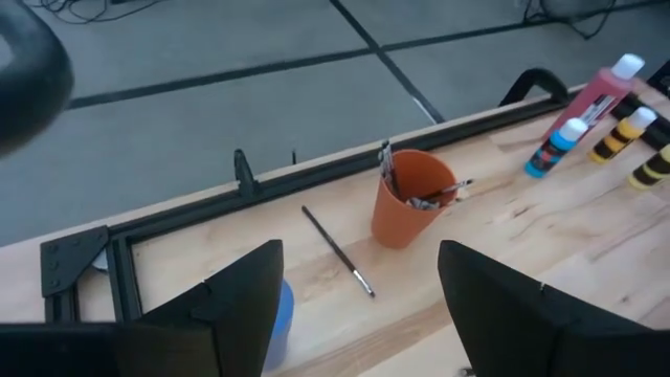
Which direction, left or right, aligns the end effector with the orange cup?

Right

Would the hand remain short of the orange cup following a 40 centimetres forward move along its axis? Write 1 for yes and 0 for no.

0

